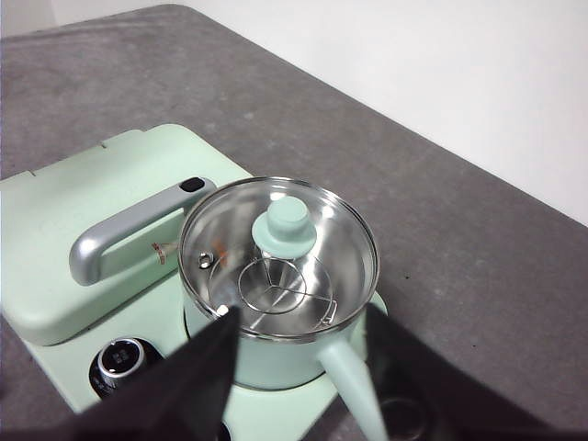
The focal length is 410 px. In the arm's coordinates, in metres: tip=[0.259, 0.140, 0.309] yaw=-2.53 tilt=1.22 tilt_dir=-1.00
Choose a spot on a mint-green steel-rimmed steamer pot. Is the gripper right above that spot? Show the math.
Mint-green steel-rimmed steamer pot: pixel (277, 248)
Spot straight below the gripper: below the picture
Offset right in the picture: about -0.005 m
Offset up in the picture: about 0.136 m
Picture right, in the arm's axes = (cos(yaw), sin(yaw)) = (cos(-2.53), sin(-2.53)) = (-0.819, -0.574)
Picture up, in the arm's axes = (-sin(yaw), cos(yaw)) = (0.574, -0.819)
Move = offset right * picture right + offset up * picture up = -0.005 * (-0.819, -0.574) + 0.136 * (0.574, -0.819) = (0.082, -0.109) m
Target = tip + move = (0.259, 0.140) + (0.082, -0.109) = (0.341, 0.031) m
Distance to move = sqrt(0.082^2 + (-0.109)^2) = 0.136 m
Lined up (within 0.02 m)? 0.136 >= 0.02, so no
